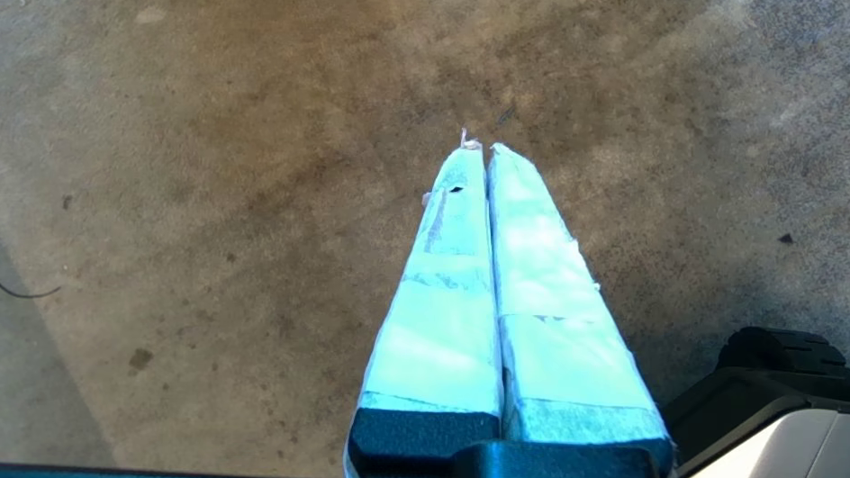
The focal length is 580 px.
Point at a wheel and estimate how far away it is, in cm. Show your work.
Location: (763, 348)
Edges: (723, 347), (841, 354)
Span in the image = sqrt((841 - 723)^2 + (354 - 347)^2) = 118 px
Actual span: about 10.1 cm
Distance from the camera = focal length * actual span / span in the image = 580 * 10.1 / 118 = 49.6 cm
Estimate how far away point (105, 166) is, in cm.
58.0
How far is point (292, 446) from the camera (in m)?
0.58
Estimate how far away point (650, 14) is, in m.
0.59
